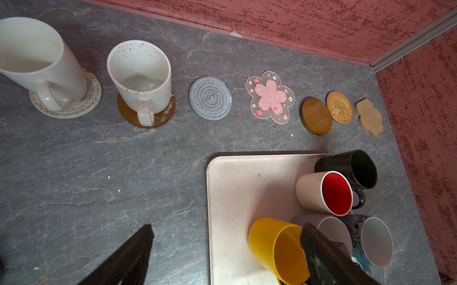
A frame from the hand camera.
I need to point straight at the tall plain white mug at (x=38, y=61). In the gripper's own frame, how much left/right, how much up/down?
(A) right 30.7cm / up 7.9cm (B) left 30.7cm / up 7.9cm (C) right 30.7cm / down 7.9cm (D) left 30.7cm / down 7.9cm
B
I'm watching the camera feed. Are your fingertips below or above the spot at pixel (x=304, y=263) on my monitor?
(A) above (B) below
A
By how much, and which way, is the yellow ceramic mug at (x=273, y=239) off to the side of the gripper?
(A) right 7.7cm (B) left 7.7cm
A
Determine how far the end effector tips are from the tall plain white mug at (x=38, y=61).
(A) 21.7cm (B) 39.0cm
B
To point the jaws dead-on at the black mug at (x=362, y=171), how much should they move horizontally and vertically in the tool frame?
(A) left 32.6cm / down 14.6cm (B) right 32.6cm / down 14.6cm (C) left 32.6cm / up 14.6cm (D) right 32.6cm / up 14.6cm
B
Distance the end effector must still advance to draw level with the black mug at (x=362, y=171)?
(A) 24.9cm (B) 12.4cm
A
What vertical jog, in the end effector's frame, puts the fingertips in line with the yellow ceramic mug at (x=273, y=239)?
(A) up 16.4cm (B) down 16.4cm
B
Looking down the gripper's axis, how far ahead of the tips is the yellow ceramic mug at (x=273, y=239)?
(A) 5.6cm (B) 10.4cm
B
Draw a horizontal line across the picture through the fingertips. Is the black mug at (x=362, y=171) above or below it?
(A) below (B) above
B
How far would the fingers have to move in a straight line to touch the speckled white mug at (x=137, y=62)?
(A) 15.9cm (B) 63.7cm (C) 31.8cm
C
